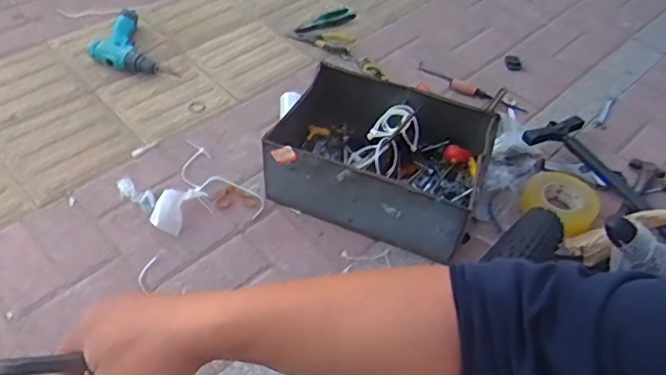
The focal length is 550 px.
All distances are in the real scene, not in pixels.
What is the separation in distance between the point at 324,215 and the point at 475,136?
35.9 cm

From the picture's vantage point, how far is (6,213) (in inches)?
42.12

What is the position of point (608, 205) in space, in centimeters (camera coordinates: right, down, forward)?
(55.9, 3.6, 111.4)

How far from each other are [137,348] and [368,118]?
0.900 m

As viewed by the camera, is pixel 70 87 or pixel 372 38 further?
pixel 372 38

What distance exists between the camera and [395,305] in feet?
1.262

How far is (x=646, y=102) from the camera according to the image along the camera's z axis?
1.305m

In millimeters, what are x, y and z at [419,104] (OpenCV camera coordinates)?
(177, -170, 1131)

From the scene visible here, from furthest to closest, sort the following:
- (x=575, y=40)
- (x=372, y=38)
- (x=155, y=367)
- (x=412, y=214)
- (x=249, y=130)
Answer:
(x=575, y=40) → (x=372, y=38) → (x=249, y=130) → (x=412, y=214) → (x=155, y=367)

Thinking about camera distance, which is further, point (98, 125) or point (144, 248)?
point (98, 125)

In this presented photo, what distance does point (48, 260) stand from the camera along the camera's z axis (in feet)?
3.303

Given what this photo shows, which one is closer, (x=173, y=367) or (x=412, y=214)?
(x=173, y=367)

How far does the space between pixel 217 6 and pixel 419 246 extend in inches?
39.53

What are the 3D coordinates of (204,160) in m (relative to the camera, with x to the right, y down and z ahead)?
(-0.276, -0.058, 1.178)

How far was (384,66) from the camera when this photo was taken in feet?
4.556

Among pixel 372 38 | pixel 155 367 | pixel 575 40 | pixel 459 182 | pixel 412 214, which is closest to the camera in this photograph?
pixel 155 367

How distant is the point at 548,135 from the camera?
1.232 meters

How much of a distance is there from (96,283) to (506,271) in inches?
32.03

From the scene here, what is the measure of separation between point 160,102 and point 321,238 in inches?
20.48

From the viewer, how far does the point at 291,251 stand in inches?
41.97

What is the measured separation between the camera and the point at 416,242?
1038 mm

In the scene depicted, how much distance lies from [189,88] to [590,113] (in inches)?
37.84

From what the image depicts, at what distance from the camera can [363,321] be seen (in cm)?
38.0
